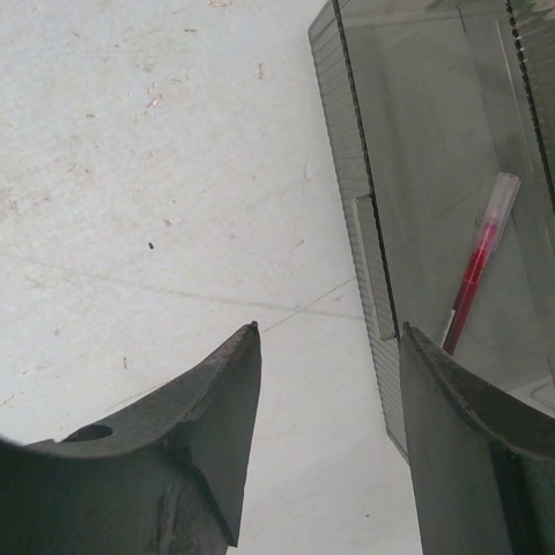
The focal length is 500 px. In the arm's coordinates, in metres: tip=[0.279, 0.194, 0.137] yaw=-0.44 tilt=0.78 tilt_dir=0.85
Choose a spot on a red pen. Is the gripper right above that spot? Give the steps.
Red pen: at (509, 184)
Spot straight below the gripper: (267, 274)
Error right in the image ~ 0.137 m
Error up in the image ~ 0.050 m
Image right, in the arm's axes = (cos(yaw), sin(yaw)) = (cos(-0.44), sin(-0.44)) = (0.905, -0.426)
Image up, in the arm's axes = (-sin(yaw), cos(yaw)) = (0.426, 0.905)
Move = error right * image right + error up * image up = 0.137 * (0.905, -0.426) + 0.050 * (0.426, 0.905) = (0.145, -0.013) m
Target = tip + move = (0.279, 0.194) + (0.145, -0.013) = (0.424, 0.181) m
Distance to move = sqrt(0.145**2 + (-0.013)**2) = 0.146 m
Lined up (within 0.02 m)? 0.146 >= 0.02, so no
